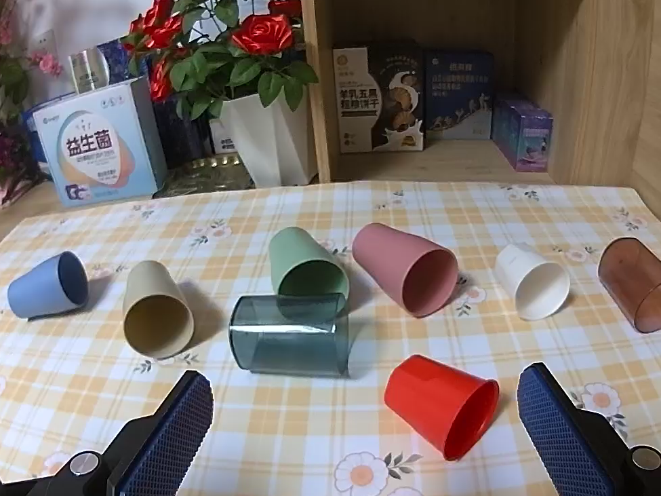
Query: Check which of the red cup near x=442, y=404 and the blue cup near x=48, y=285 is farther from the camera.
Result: The blue cup
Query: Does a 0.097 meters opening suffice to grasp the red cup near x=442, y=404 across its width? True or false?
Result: True
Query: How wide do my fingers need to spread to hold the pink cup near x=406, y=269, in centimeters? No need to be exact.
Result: 6 centimeters
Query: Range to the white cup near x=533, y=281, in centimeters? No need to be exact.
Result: 41 centimeters
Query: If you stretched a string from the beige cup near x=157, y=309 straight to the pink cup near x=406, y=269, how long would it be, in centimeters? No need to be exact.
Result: 26 centimeters
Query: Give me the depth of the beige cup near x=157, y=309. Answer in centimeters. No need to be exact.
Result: 41 centimeters
